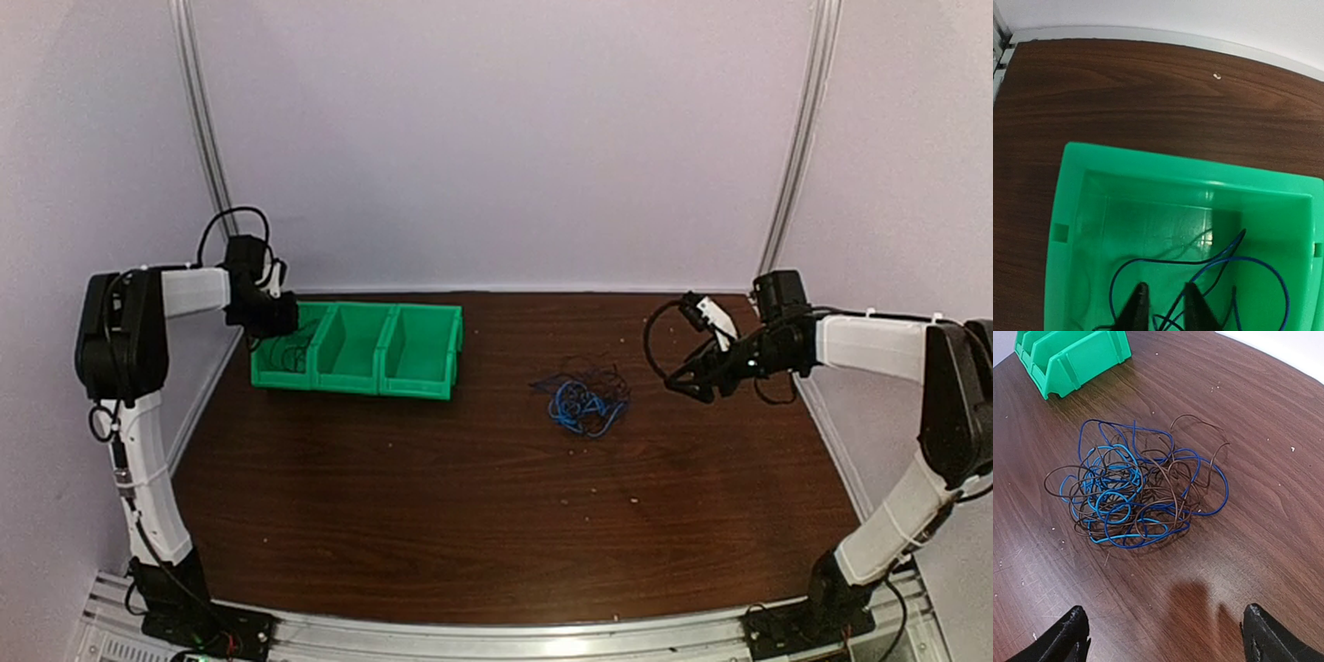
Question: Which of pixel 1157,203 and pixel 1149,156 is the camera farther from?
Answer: pixel 1157,203

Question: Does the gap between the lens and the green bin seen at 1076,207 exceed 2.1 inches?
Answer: yep

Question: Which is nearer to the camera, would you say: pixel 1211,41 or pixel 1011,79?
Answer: pixel 1011,79

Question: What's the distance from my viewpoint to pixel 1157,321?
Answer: 5.5 inches

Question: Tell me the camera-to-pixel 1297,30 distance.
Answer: 7.6 inches

